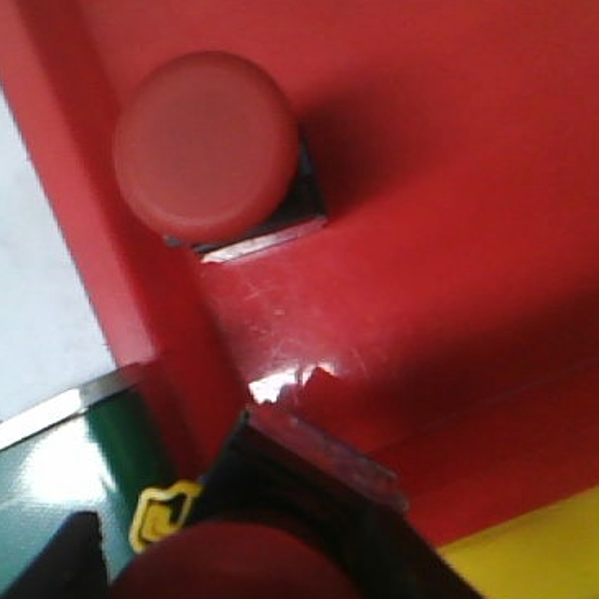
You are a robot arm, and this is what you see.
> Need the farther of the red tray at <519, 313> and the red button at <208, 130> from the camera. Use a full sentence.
In terms of distance to the camera, between the red tray at <519, 313> and the red button at <208, 130> the larger belongs to the red tray.
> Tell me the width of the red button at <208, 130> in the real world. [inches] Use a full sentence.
The span of the red button at <208, 130> from edge to edge is 1.5 inches.
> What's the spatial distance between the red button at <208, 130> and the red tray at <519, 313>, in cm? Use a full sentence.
Measured in 3D, the distance from the red button at <208, 130> to the red tray at <519, 313> is 10.9 centimetres.
